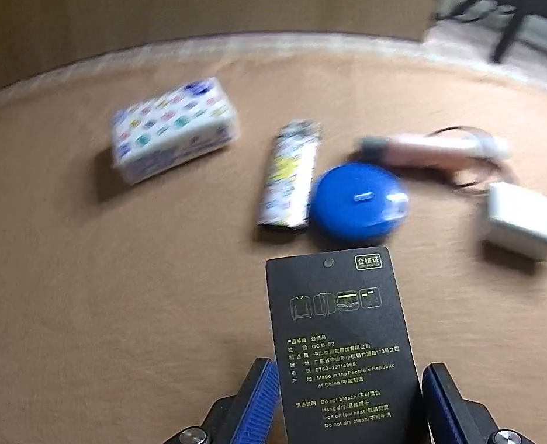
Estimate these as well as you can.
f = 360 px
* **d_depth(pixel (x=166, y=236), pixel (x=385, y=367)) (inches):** 3
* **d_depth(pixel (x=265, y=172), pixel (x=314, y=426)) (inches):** 4
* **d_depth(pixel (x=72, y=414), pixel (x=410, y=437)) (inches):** 2
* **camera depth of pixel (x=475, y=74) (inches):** 11
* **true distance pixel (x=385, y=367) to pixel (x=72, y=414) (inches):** 6
